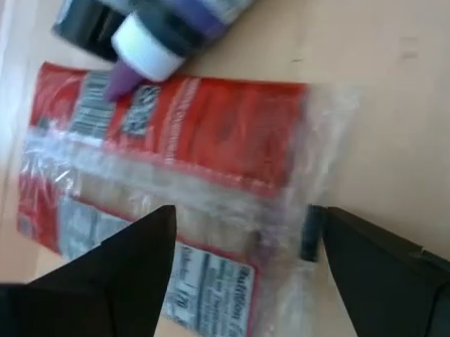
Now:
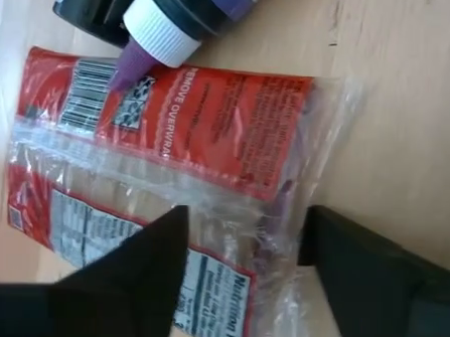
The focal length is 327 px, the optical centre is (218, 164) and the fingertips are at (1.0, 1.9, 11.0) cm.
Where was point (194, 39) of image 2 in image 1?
[179, 56]
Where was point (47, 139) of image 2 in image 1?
[58, 147]
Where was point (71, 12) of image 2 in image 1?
[70, 33]
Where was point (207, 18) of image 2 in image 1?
[189, 37]
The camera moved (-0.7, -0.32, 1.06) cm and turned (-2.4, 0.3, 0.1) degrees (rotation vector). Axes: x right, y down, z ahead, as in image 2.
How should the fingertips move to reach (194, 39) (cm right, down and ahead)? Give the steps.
Match in image 1: (179, 56)
Lens distortion: small
With the camera's turn undone = (179, 56) rotated by (2.4, -0.3, -0.1) degrees = (176, 41)
Shift in x = 176 - 194 = -18 px
Pixels from centre = 176 - 218 = -42 px
Depth = (focal length · move right - pixels from centre · move ahead) / shift = (327 · (-0.7) - (-42) · 1.06) / (-18) = (-228.9 - (-44.52)) / (-18) = -184.38 / (-18) = 10.2 cm
Right of the camera = (x - centre x) · depth / focal length = (194 - 218) · 10.2 / 327 = -0.7 cm
Down from the camera = (y - centre y) · depth / focal length = (39 - 164) · 10.2 / 327 = -3.9 cm
From the fingertips = (right, down, depth) - fingertips = (-0.7, -3.9, 10.2) - (1.0, 1.9, 11.0) = (-1.7, -5.8, -0.8) cm
Between the fingers? no
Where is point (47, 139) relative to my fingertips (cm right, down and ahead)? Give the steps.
Match in image 1: (58, 147)
Lens distortion: small
With the camera's turn undone = (58, 147) rotated by (2.4, -0.3, -0.1) degrees = (55, 133)
Shift in x = 55 - 47 = 8 px, too small to triangulate
Depth by eye ≈ 14.0 cm
Right of the camera = (x - centre x) · depth / focal length = (47 - 218) · 14.0 / 327 = -7.3 cm
Down from the camera = (y - centre y) · depth / focal length = (139 - 164) · 14.0 / 327 = -1.1 cm
From the fingertips = (right, down, depth) - fingertips = (-7.3, -1.1, 14.0) - (1.0, 1.9, 11.0) = (-8.3, -3.0, 3.0) cm
Between the fingers? no
